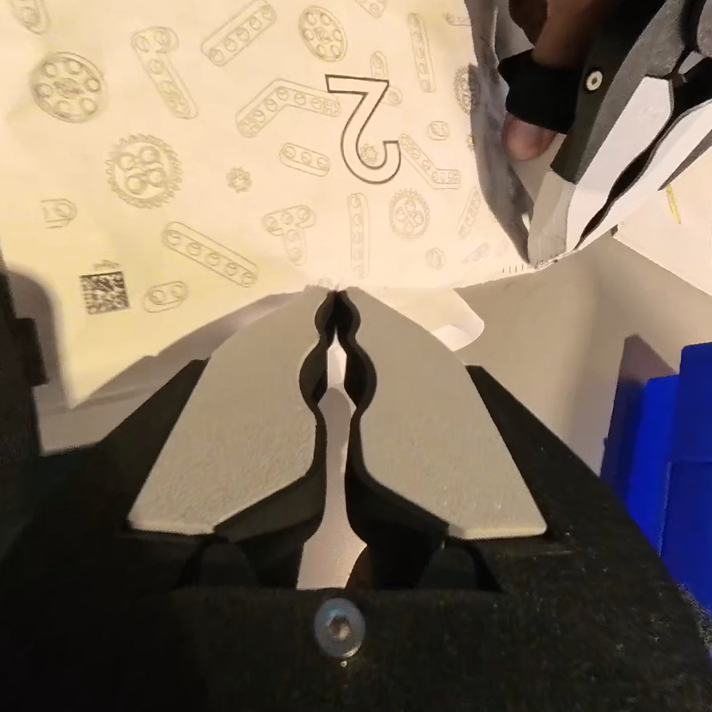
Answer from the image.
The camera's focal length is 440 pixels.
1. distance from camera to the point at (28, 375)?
The depth is 0.114 m.
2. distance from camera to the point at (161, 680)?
The depth is 0.048 m.
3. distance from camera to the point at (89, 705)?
The depth is 0.046 m.
